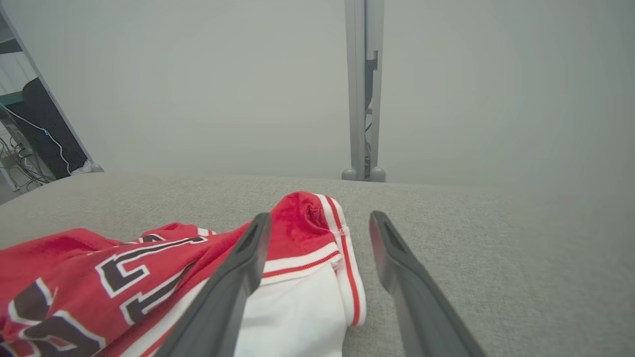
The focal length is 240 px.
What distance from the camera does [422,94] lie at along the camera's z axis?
51.6 cm

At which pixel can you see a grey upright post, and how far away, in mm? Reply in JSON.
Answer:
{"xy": [359, 90], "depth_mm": 545}

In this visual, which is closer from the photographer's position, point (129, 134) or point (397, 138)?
point (397, 138)

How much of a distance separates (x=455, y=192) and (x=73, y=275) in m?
0.35

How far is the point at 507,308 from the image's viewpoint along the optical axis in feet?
0.54

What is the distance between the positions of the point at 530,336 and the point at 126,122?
40.17 inches

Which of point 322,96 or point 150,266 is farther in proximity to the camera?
point 322,96

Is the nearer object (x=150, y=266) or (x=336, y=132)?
(x=150, y=266)

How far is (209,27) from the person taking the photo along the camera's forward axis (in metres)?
0.55

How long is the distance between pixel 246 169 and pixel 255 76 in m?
0.27

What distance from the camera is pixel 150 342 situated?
5.21 inches

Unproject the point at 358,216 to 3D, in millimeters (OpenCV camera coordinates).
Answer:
(45, 19, 267)

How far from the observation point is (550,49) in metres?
0.41

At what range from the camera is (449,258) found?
206mm

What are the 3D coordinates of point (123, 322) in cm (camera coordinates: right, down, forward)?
(-10.2, 6.5, 12.6)

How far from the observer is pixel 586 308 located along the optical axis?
0.519 feet

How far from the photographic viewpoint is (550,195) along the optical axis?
0.28 metres

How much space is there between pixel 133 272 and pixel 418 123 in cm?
57.4
